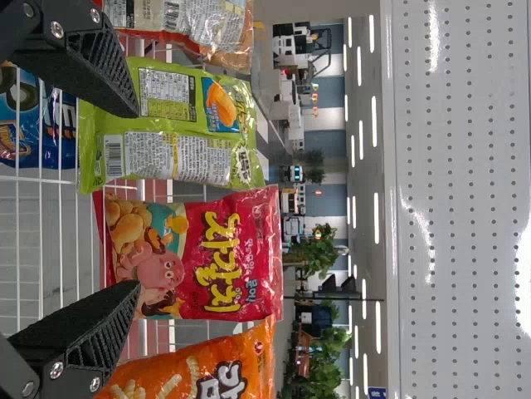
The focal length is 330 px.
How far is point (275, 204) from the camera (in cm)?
42.9
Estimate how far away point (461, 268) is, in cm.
41.4
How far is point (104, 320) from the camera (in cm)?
10.4
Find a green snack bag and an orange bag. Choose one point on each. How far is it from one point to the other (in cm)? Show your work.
Green snack bag: pixel (192, 133), depth ≈ 38.7 cm
Orange bag: pixel (227, 367), depth ≈ 38.4 cm
Gap in the image plane ≈ 28.1 cm
Depth gap = 38.7 - 38.4 = 0.3 cm
Straight-line distance = √(gap in the image plane² + depth gap²) = √(28.1² + 0.3²) = 28.1 cm
